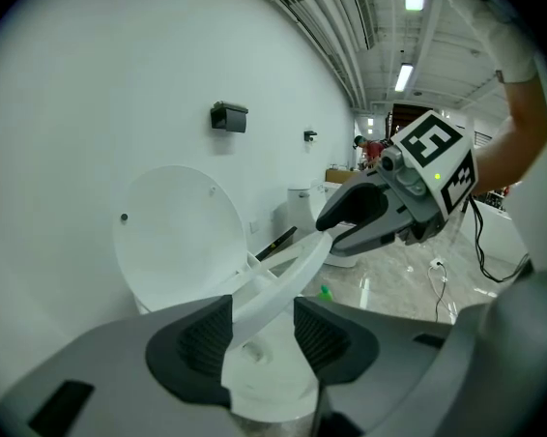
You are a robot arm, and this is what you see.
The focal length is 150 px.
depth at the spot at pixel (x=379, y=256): 47.8 in
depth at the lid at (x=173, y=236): 13.4 in
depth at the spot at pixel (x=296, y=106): 49.3 in
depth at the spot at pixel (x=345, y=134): 129.5 in
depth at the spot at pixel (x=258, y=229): 45.2 in
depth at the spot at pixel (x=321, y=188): 48.4 in
